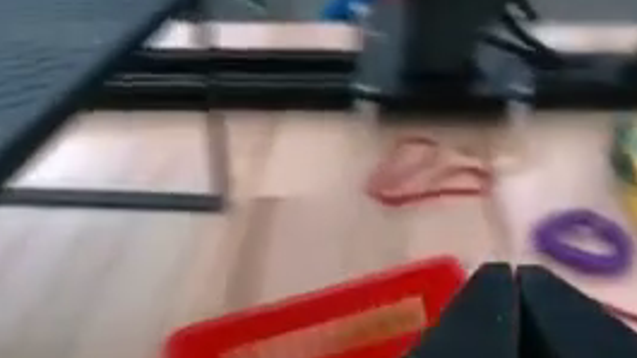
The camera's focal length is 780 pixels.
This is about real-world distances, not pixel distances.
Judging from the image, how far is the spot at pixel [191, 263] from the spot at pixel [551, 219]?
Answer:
0.195 m.
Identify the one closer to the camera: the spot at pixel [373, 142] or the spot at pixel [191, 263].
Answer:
The spot at pixel [191, 263].
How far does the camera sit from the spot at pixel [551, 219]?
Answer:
0.418 m.
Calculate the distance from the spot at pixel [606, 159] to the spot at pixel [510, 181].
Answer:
0.070 m.
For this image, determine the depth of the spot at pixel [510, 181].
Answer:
0.470 m.
